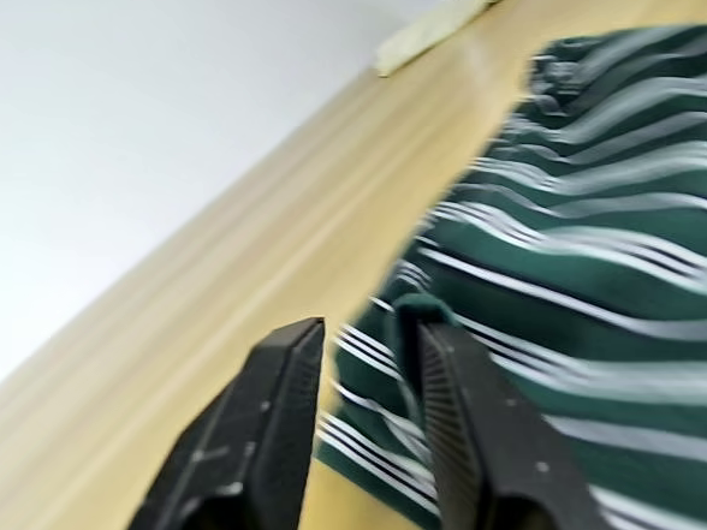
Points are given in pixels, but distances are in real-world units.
The Euclidean distance from the point at (619, 256) to the point at (166, 383) measures 30.7 cm.
The Euclidean distance from the point at (59, 239) to the point at (3, 484) measures 33.9 cm.
The Euclidean distance from the point at (273, 383) to the point at (577, 468) measures 5.0 cm.
The camera depth at the point at (3, 484) is 29.6 cm.
The z-distance from the camera to the point at (577, 468) is 5.1 cm.
